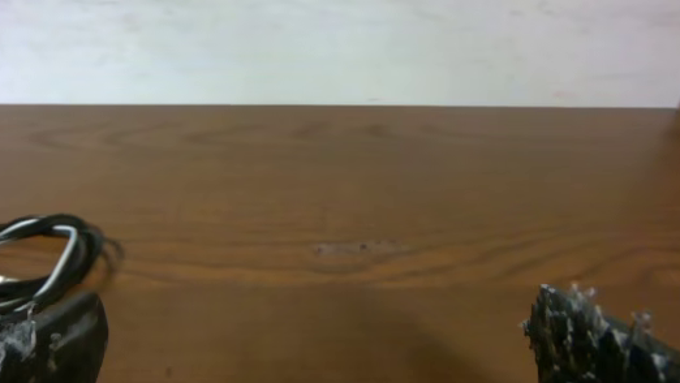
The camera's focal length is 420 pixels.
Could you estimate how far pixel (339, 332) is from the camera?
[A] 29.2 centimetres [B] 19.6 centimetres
A
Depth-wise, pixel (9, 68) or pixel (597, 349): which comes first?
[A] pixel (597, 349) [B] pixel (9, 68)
A
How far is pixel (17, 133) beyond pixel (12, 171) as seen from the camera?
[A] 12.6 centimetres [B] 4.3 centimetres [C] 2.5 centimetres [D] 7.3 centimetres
D
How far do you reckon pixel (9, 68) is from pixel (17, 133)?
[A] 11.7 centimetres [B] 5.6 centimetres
A
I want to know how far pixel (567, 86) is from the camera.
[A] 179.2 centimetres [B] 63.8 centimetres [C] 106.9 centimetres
B
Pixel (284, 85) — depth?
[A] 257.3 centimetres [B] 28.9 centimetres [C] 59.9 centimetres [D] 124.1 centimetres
C
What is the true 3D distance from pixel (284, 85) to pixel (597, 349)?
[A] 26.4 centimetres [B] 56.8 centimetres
B
